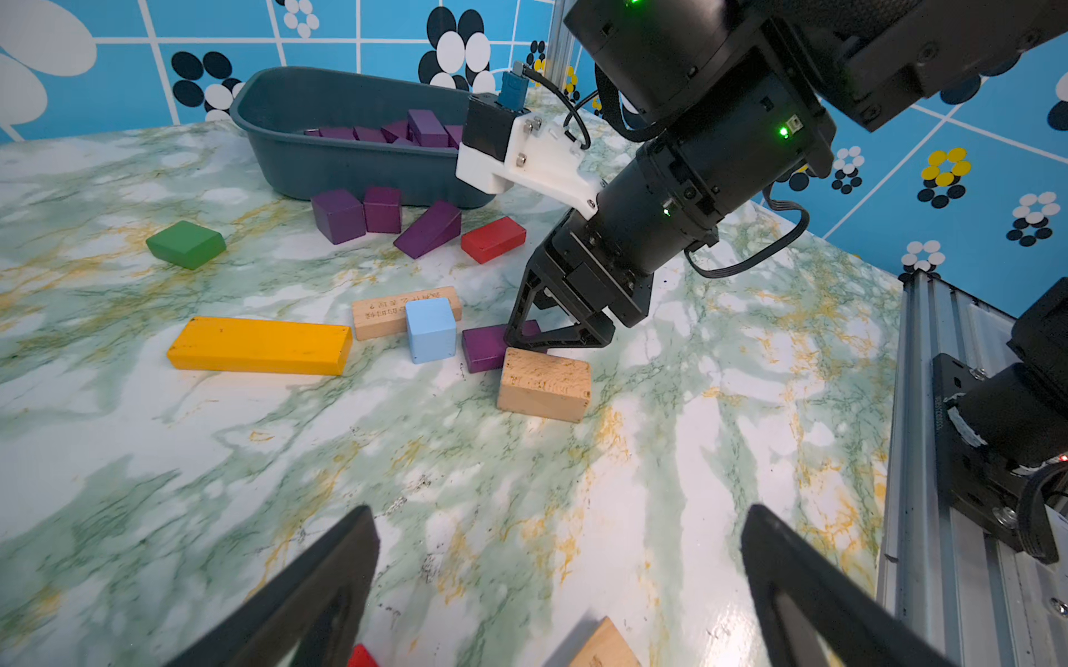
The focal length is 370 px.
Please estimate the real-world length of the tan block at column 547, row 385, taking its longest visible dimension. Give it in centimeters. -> 5.9 centimeters
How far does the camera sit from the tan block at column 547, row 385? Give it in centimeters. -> 24.4 centimeters
